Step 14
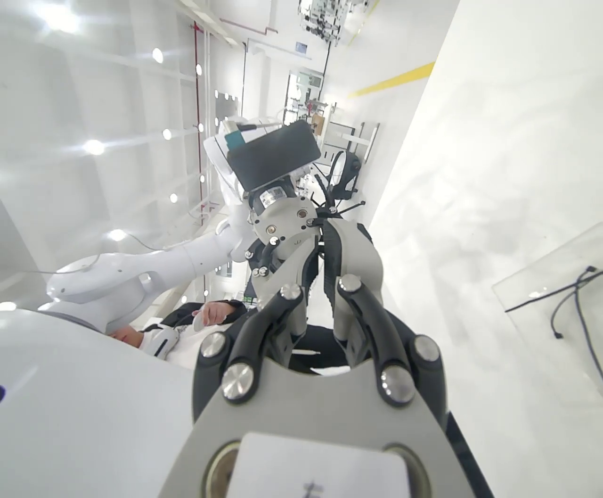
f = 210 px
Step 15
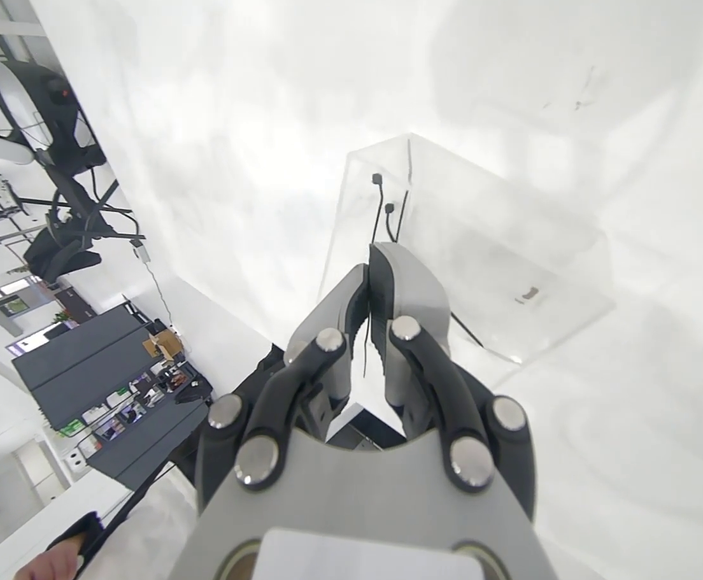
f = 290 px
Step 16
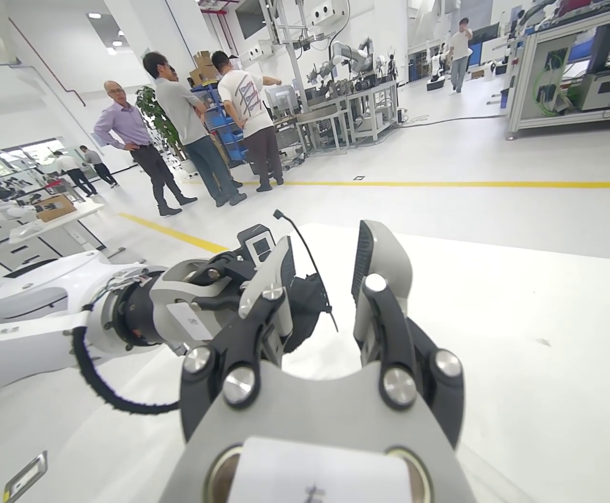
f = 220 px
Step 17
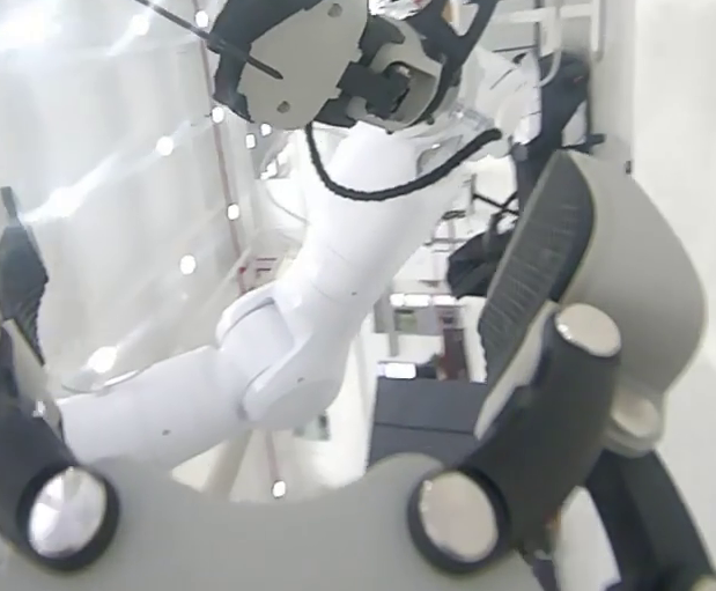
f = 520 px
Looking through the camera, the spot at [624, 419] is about 0.3 feet away.
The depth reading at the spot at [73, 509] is 0.2 feet.
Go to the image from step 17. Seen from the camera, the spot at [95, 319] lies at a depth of 17.2 feet.
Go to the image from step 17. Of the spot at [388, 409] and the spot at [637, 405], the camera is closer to the spot at [637, 405].
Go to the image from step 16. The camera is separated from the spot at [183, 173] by 17.6 feet.
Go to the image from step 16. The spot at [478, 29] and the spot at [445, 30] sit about 2.3 feet from each other.
